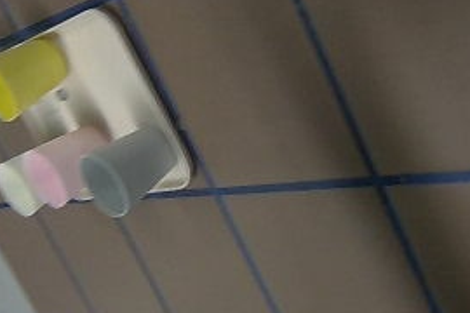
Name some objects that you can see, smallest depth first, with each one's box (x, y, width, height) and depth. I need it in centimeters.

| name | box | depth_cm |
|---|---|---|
| gray cup | [80, 127, 98, 90] | 83.3 |
| pink cup | [23, 127, 85, 82] | 92.3 |
| white plastic tray | [21, 10, 170, 183] | 92.4 |

